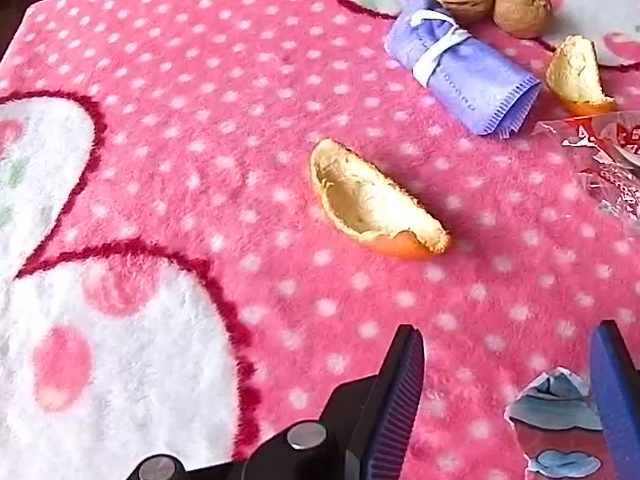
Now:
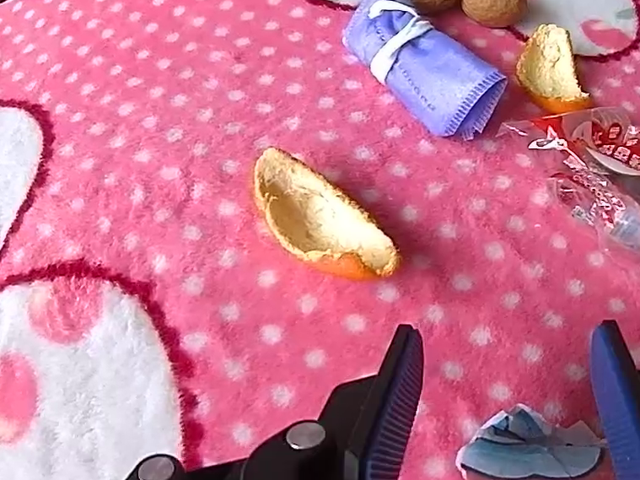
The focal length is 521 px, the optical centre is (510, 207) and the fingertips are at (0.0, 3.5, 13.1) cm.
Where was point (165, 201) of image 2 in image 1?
[221, 186]
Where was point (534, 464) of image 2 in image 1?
[575, 417]
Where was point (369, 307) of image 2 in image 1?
[418, 284]
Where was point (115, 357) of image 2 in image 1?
[172, 328]
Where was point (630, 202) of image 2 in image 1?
out of view
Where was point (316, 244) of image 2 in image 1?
[369, 226]
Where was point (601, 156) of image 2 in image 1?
[626, 152]
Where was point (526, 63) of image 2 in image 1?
[554, 71]
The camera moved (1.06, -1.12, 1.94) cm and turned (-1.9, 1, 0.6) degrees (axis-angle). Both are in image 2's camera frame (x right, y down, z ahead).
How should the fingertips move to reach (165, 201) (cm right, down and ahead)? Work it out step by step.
Match in image 1: (221, 186)
Lens distortion: too large to triangulate
Depth ≈ 16.9 cm
Right of the camera ≈ -13.3 cm
Down from the camera ≈ -0.3 cm
From the fingertips = (right, down, depth) - fingertips = (-13.3, -0.3, 16.9) - (0.0, 3.5, 13.1) = (-13.3, -3.8, 3.8) cm
Between the fingers? no
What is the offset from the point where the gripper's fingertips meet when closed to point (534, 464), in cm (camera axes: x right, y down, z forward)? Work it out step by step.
Match in image 1: (575, 417)
Lens distortion: too large to triangulate
Depth ≈ 12.4 cm
Right of the camera ≈ 0.6 cm
Down from the camera ≈ 6.7 cm
From the fingertips = (right, down, depth) - fingertips = (0.6, 6.7, 12.4) - (0.0, 3.5, 13.1) = (0.6, 3.2, -0.7) cm
Between the fingers? no
